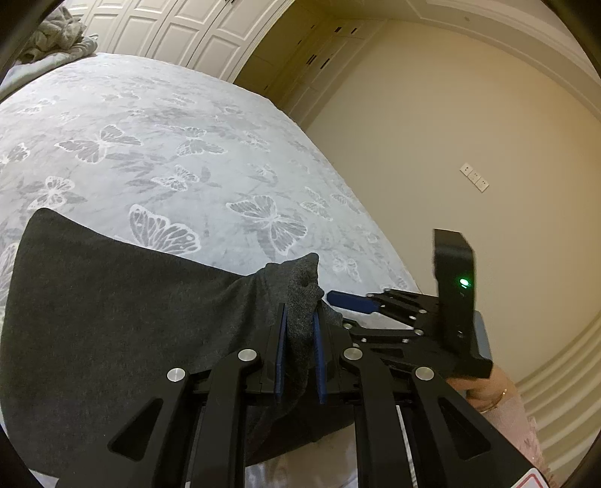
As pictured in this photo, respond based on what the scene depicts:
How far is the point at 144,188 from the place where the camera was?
240 mm

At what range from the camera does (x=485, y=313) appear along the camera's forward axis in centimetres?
110.5

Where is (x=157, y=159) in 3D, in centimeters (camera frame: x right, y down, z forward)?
(-22.6, -14.4, 29.1)

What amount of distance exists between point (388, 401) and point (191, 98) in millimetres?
837

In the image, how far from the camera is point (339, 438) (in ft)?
0.565

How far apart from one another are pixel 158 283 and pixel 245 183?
0.263 m

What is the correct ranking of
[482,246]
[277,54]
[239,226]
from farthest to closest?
[277,54], [482,246], [239,226]

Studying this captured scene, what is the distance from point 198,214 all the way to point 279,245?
11.9cm

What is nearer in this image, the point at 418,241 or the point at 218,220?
the point at 218,220

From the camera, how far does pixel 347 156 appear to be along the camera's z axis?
2.148 meters

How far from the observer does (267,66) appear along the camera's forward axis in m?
2.946

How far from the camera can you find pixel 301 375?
0.106m

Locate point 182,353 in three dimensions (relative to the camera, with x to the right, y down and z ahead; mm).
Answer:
(-87, 74, 141)

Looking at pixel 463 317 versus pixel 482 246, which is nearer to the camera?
pixel 463 317

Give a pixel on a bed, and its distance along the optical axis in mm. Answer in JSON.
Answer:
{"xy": [169, 124], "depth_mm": 383}

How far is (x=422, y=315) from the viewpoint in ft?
0.619

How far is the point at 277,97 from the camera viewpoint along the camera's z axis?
10.800 ft

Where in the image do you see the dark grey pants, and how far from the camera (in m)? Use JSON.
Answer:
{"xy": [124, 300], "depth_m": 0.147}

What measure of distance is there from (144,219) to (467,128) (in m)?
1.945
